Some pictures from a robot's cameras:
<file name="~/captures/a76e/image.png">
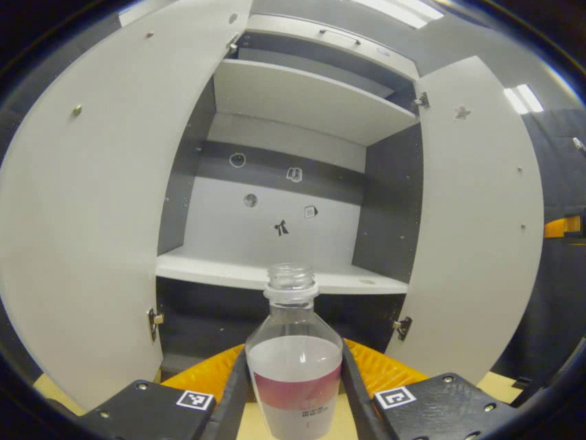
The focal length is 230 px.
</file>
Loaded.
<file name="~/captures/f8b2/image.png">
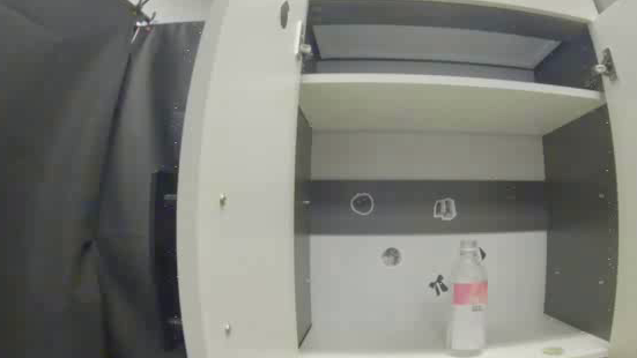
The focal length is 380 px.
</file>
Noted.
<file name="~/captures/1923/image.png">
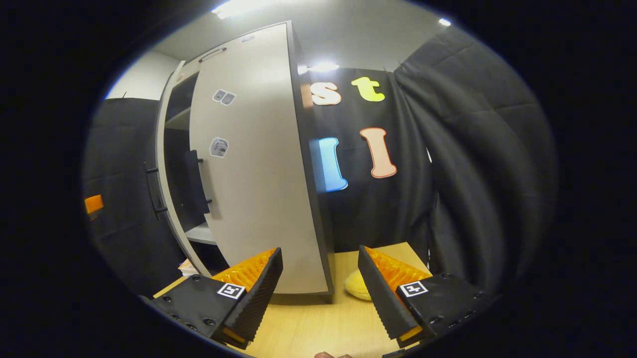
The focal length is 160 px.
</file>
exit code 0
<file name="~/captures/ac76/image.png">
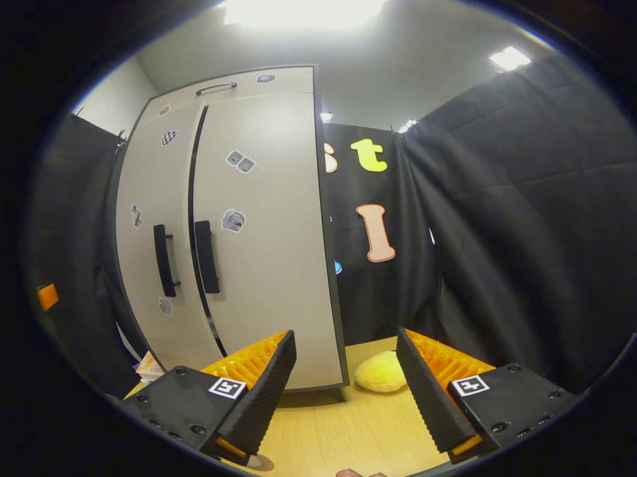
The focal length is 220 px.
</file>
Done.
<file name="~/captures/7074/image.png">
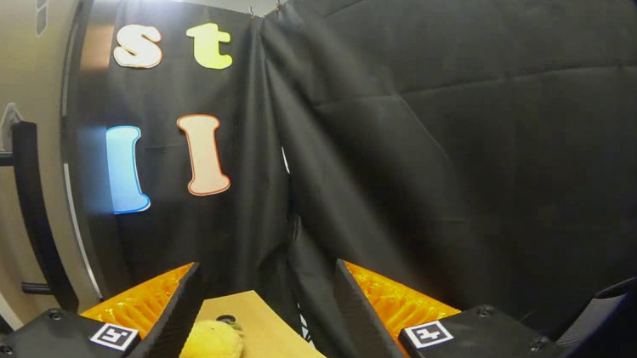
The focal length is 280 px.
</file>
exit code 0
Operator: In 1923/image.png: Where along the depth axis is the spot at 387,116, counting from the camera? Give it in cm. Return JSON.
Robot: {"result_cm": 87.0}
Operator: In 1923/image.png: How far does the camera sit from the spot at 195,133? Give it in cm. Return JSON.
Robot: {"result_cm": 24.8}
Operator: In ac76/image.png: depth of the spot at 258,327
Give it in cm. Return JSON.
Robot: {"result_cm": 37.0}
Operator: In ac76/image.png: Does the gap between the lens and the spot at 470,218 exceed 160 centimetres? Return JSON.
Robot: {"result": false}
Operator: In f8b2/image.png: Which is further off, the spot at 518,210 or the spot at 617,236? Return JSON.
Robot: {"result": "spot at 518,210"}
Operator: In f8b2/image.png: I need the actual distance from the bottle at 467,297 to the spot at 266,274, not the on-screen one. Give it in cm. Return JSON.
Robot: {"result_cm": 31.3}
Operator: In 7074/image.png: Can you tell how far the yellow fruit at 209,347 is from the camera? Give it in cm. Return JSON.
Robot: {"result_cm": 46.6}
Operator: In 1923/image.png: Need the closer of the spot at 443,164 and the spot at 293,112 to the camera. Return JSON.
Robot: {"result": "spot at 293,112"}
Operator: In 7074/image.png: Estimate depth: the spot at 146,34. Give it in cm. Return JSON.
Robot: {"result_cm": 71.2}
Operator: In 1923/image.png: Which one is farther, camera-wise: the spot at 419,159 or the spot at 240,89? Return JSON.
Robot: {"result": "spot at 419,159"}
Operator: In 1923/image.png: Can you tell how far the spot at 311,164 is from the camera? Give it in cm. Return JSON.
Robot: {"result_cm": 28.4}
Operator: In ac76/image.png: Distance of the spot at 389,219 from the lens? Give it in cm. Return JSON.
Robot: {"result_cm": 106.2}
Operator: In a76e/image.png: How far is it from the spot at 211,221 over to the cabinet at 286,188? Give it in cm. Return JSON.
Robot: {"result_cm": 22.3}
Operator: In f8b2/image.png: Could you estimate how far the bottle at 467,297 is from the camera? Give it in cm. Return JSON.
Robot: {"result_cm": 48.8}
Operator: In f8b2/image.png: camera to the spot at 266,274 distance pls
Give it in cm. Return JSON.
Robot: {"result_cm": 36.1}
